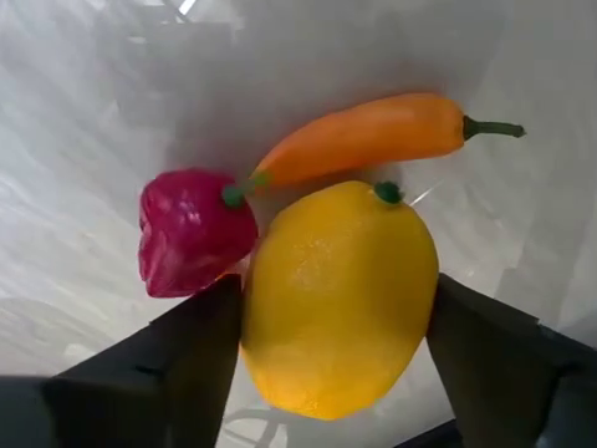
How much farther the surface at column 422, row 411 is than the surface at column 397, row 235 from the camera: four inches.
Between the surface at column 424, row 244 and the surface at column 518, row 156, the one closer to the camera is the surface at column 424, row 244.
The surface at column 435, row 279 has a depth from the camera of four inches.
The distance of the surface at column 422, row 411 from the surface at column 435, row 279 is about five inches.
